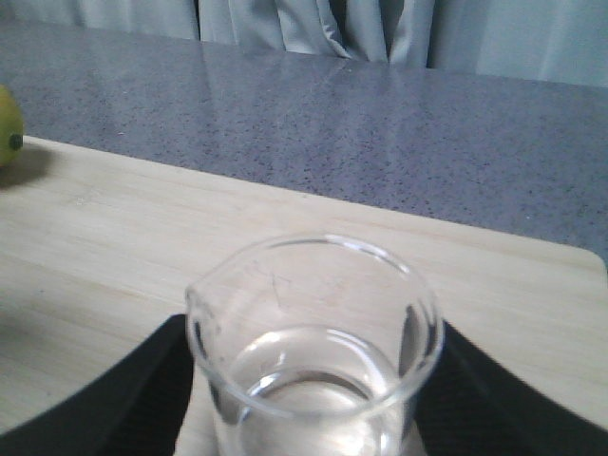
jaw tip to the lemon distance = 8 inches.
